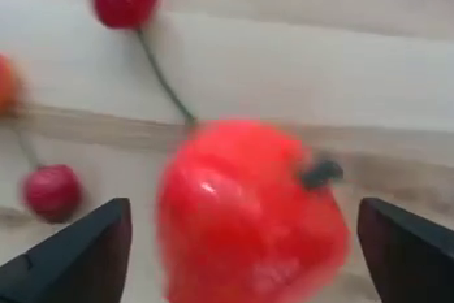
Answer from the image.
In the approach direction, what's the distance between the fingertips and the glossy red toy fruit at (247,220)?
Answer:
Approx. 6 millimeters.
